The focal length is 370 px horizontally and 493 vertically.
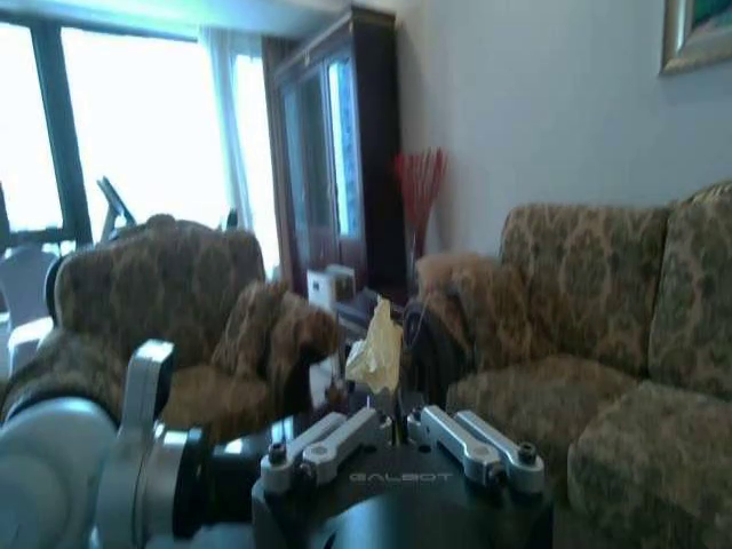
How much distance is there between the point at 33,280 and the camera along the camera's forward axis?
302.0 centimetres

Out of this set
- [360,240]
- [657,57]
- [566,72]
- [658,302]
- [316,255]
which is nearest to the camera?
[658,302]

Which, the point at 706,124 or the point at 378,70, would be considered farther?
the point at 378,70

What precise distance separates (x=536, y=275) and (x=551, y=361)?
371 mm

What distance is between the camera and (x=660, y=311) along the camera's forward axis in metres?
1.480

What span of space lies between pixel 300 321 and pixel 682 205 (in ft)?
5.403

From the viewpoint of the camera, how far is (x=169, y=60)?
363.9 centimetres

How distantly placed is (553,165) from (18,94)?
4.078 meters

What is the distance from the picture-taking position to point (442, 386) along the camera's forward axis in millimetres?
1710

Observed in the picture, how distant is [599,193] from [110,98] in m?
3.975

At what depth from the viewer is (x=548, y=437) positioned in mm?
1255

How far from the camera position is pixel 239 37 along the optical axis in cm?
397.8

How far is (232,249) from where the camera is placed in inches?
85.35

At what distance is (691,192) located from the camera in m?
1.620

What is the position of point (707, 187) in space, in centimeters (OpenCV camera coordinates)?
(143.5, -29.7, 156.3)

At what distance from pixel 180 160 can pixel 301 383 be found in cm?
287.7

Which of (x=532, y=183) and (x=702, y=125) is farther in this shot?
(x=532, y=183)

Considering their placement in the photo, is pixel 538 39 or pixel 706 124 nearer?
pixel 706 124

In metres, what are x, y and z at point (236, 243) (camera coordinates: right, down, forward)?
(-0.778, -0.166, 2.188)

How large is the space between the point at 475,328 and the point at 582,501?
66.9 cm

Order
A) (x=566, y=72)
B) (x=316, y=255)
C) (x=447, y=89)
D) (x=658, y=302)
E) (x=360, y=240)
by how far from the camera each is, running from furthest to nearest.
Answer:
(x=316, y=255), (x=360, y=240), (x=447, y=89), (x=566, y=72), (x=658, y=302)

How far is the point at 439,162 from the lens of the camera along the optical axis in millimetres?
2750

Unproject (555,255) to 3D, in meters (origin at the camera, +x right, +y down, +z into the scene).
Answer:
(0.915, -0.092, 1.818)
